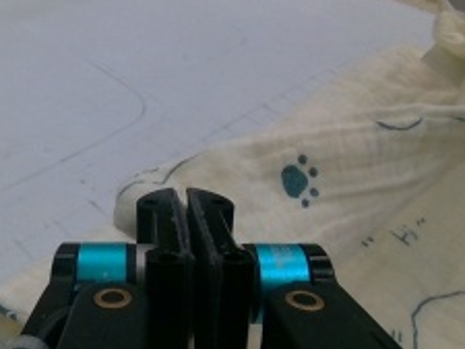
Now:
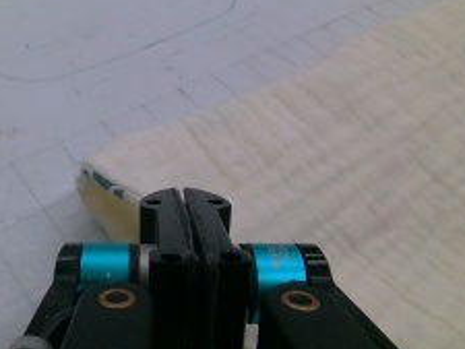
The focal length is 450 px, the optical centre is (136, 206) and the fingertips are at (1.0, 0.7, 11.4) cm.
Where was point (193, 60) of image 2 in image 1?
[105, 172]
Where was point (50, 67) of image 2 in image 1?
out of view
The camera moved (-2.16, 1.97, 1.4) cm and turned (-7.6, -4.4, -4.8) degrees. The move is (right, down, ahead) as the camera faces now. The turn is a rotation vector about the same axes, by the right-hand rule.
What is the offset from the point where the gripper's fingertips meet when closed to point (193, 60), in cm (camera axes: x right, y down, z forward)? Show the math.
Same point in image 1: (105, 172)
Lens distortion: small
Corrected for the turn = (105, 172) rotated by (7.6, 4.4, 4.8) degrees = (145, 110)
Disparity in y = 110 − 60 = 50 px
Pixels from centre = 110 − 206 = -96 px
Depth = (focal length × move down − pixels from centre × move ahead) / disparity = (450 × 1.97 − (-96) × 1.4) / 50 = (886.5 − (-134.4)) / 50 = 1020.9 / 50 = 20.4 cm
Right of the camera = (x − centre x) × depth / focal length = (193 − 136) × 20.4 / 450 = 2.6 cm
Down from the camera = (y − centre y) × depth / focal length = (60 − 206) × 20.4 / 450 = -6.6 cm
Offset = (right, down, depth) − fingertips = (2.6, -6.6, 20.4) − (1.0, 0.7, 11.4) = (1.6, -7.3, 9.0) cm
Between the fingers? no
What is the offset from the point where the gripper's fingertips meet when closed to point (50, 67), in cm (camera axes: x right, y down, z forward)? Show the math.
Same point in image 1: out of view, so can't triangulate
Depth ≈ 19.7 cm
Right of the camera = (x − centre x) × depth / focal length = (50 − 136) × 19.7 / 450 = -3.8 cm
Down from the camera = (y − centre y) × depth / focal length = (67 − 206) × 19.7 / 450 = -6.1 cm
Offset = (right, down, depth) − fingertips = (-3.8, -6.1, 19.7) − (1.0, 0.7, 11.4) = (-4.8, -6.8, 8.3) cm
Between the fingers? no
